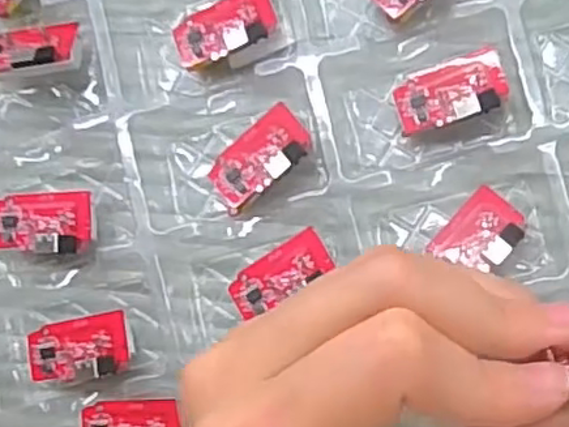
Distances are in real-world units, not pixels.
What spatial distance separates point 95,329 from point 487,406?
17.0 cm

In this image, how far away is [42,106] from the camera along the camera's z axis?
292mm

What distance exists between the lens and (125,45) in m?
0.293

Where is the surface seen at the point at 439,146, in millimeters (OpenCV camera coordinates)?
(52, -22, 259)

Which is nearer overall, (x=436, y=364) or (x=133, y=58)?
(x=436, y=364)

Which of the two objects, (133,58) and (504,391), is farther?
(133,58)

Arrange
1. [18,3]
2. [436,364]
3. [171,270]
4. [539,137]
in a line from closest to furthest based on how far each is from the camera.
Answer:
[436,364]
[539,137]
[171,270]
[18,3]

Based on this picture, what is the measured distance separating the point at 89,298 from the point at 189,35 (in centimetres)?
9.8

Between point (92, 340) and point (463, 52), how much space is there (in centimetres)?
15.9

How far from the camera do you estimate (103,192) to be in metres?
0.291

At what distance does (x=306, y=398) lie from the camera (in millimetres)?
138

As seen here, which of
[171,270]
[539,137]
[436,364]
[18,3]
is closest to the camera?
[436,364]

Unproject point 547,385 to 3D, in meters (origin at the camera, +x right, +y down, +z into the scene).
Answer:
(0.051, 0.033, 0.141)

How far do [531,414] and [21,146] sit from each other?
0.215m

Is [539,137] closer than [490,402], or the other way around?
[490,402]

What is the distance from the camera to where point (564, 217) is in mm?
224

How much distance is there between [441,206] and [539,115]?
4.4cm

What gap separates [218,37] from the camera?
0.276 m

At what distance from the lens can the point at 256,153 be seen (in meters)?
0.266

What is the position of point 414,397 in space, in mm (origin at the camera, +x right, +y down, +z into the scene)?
(23, 33, 132)

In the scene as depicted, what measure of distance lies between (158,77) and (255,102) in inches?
1.51

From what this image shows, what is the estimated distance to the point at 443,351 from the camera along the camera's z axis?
134mm

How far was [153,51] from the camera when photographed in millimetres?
291
